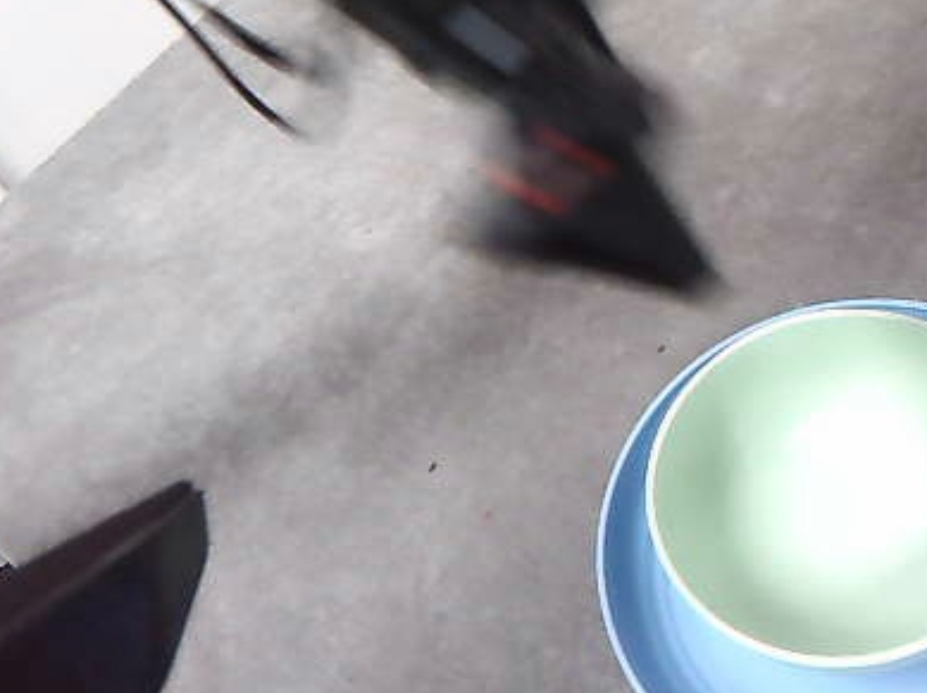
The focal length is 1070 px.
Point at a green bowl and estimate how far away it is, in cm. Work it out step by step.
Position in the image: (832, 460)
Edges: (780, 655), (898, 315)
Size in the image = √((898 − 780)² + (655 − 315)²) = 360 px
Actual size ≈ 13.2 cm
Distance = focal length × actual size / size in the image = 1070 × 13.2 / 360 = 39.2 cm
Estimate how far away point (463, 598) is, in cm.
45.7
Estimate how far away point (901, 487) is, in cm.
42.3
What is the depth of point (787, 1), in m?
0.632
